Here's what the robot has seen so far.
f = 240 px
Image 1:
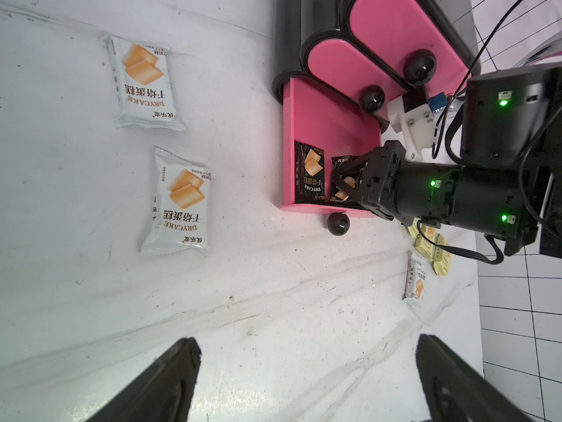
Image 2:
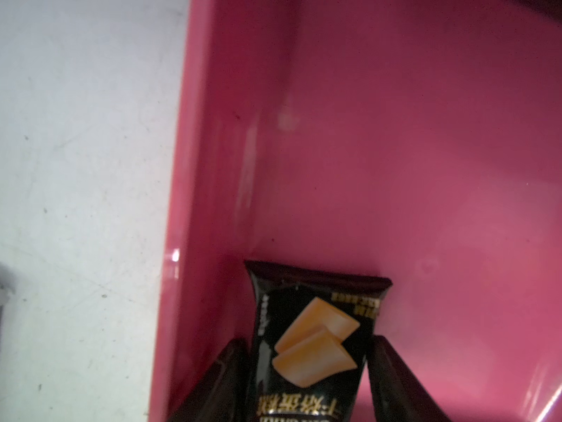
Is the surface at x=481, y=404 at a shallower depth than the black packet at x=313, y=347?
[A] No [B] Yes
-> A
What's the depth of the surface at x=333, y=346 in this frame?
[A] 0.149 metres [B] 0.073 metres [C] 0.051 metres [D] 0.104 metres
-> B
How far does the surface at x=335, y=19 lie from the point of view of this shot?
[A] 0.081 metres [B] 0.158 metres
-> A
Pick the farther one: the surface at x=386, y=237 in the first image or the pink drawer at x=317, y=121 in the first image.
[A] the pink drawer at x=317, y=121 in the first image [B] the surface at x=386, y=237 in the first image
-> B
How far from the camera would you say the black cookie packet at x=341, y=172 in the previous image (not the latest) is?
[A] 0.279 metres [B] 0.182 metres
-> A
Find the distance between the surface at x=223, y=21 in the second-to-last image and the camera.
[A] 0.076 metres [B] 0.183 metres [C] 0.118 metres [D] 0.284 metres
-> D
